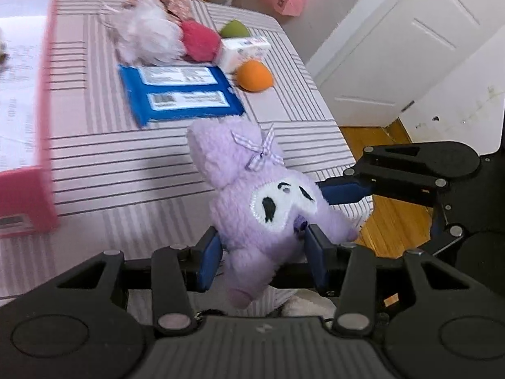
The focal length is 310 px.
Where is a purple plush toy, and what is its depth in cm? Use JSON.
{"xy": [263, 205], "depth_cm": 15.6}
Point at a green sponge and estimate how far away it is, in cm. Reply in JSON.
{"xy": [234, 30], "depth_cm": 40.1}
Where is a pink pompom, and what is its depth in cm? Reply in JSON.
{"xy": [200, 39], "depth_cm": 35.3}
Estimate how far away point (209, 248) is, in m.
0.129
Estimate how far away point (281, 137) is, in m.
0.385
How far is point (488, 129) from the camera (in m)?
1.327
